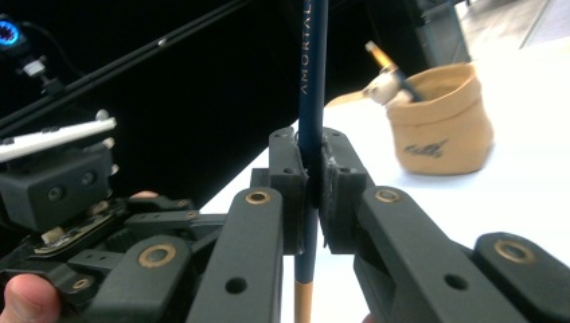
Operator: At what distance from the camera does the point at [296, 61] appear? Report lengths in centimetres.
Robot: 148.0 centimetres
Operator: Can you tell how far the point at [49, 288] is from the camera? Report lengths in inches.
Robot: 4.9 inches
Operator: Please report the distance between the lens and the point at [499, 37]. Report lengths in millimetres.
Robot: 2149 millimetres
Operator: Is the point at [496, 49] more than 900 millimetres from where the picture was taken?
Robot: Yep
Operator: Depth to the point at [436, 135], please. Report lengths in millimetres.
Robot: 237 millimetres
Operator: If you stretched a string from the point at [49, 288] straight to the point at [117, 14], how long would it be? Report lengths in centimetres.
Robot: 113.8 centimetres
